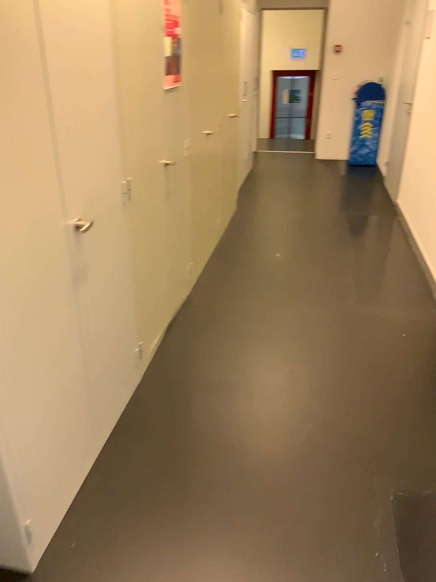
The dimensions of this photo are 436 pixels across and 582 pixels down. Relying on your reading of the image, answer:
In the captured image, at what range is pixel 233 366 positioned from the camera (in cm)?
251

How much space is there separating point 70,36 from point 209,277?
218 cm

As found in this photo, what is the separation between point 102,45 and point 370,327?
6.82 ft

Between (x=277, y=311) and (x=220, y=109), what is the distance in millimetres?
1852

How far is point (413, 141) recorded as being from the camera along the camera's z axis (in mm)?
4367

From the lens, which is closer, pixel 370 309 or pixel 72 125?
pixel 72 125

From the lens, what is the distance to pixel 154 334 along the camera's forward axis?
263 centimetres

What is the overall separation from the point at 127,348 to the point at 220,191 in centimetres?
230

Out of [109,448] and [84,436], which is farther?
[109,448]

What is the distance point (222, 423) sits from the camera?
2.13m

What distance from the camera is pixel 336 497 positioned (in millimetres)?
1768

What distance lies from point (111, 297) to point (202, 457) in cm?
74

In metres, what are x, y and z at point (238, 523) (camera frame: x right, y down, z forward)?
(0.07, 0.82, 1.67)

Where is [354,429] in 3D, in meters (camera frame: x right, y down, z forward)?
(0.59, 0.63, 2.09)

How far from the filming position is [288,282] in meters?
3.42

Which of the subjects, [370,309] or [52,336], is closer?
[52,336]

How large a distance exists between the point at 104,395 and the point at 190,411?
1.38 feet

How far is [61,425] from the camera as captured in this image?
63.7 inches

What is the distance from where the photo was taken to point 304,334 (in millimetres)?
2787

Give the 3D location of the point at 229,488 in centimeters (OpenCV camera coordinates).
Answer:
(5, 76, 180)

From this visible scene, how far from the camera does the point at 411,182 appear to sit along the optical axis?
4.42 metres

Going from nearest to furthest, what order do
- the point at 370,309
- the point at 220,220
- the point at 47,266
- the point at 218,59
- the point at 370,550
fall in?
the point at 47,266 → the point at 370,550 → the point at 370,309 → the point at 218,59 → the point at 220,220

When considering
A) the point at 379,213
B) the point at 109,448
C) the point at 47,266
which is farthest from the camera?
the point at 379,213
